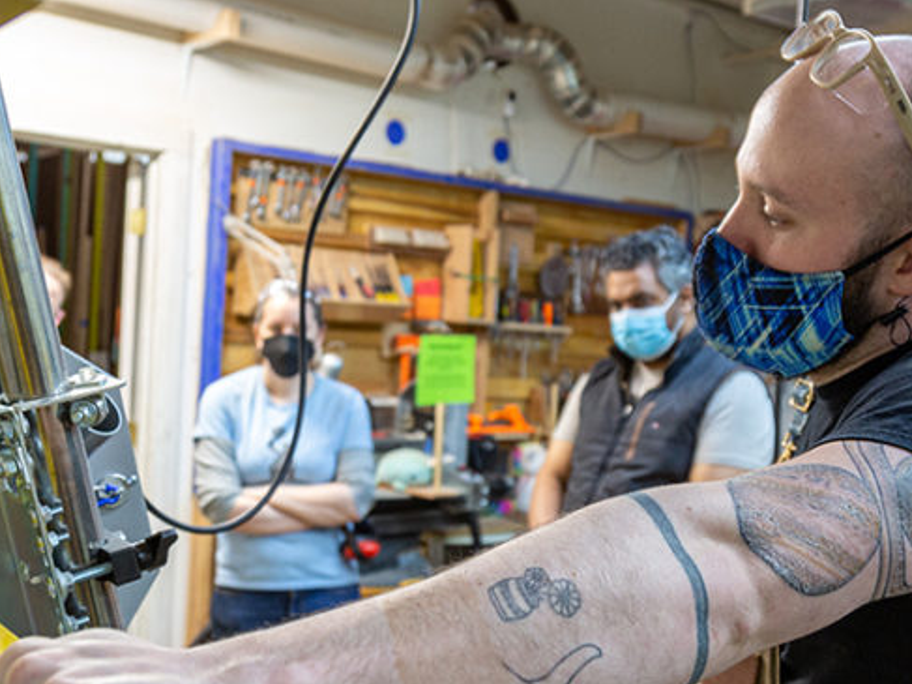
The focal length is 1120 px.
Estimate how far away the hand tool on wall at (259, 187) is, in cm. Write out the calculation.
Edge pixels: (264, 161), (255, 221)
Real size ≈ 25.1 cm
Size in pixels = √((264 − 255)² + (221 − 161)²) = 61 px
Distance from the camera = focal length × real size ÷ size in pixels = 1120 × 25.1 ÷ 61 = 460.9 cm
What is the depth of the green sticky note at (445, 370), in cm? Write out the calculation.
Edge pixels: (445, 333), (445, 406)
Real size ≈ 27.1 cm
Size in pixels = 406 − 333 = 73 px
Distance from the camera = focal length × real size ÷ size in pixels = 1120 × 27.1 ÷ 73 = 415.8 cm
